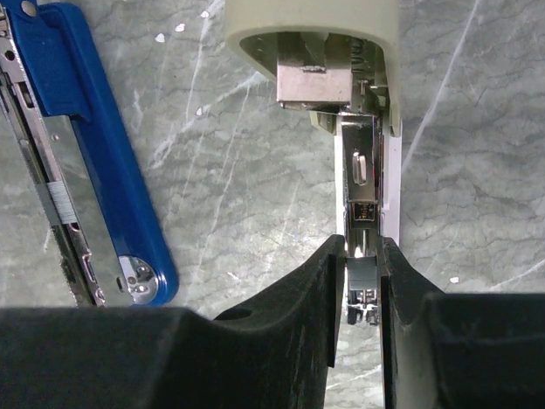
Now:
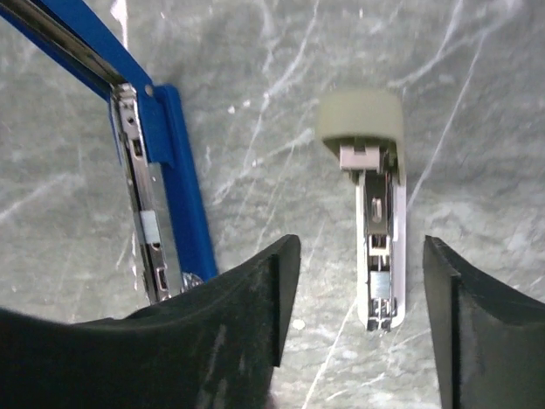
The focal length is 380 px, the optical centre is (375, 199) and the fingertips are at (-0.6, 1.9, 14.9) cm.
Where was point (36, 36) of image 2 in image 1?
out of view
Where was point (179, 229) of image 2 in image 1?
[110, 201]
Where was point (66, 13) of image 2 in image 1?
out of view
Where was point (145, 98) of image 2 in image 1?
[24, 20]
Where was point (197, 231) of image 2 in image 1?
[134, 202]
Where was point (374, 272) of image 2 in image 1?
[357, 249]
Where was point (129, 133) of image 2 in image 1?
[11, 72]
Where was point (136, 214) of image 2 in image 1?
[41, 186]
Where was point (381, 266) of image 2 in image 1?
[366, 243]
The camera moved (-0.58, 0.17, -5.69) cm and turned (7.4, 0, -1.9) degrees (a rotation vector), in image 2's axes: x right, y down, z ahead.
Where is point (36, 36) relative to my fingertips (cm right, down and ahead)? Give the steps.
Same point in image 1: out of view, so can't triangulate
Depth ≈ 16.9 cm
Right of the camera ≈ -15.3 cm
Down from the camera ≈ -7.3 cm
From the fingertips = (right, down, depth) − fingertips = (-15.3, -7.3, 16.9) − (-0.6, 1.9, 14.9) = (-14.7, -9.2, 2.0) cm
Would closing now pinch that exact spot? no
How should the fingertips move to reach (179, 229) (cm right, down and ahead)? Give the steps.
Same point in image 1: (110, 201)
Lens distortion: small
Corrected for the turn = (110, 201) rotated by (-7.4, 0, 1.9) degrees = (107, 241)
Disparity in x = 107 − 179 = -72 px
Pixels from centre = 107 − 375 = -268 px
Depth = (focal length × move right − pixels from centre × move ahead) / disparity = (380 × (-0.58) − (-268) × (-5.69)) / (-72) = (-220.4 − 1524.92) / (-72) = -1745.32 / (-72) = 24.2 cm
Right of the camera = (x − centre x) × depth / focal length = (179 − 375) × 24.2 / 380 = -12.5 cm
Down from the camera = (y − centre y) × depth / focal length = (229 − 199) × 24.2 / 380 = 1.9 cm
From the fingertips = (right, down, depth) − fingertips = (-12.5, 1.9, 24.2) − (-0.6, 1.9, 14.9) = (-11.9, 0.0, 9.3) cm
Would closing now pinch that exact spot? no
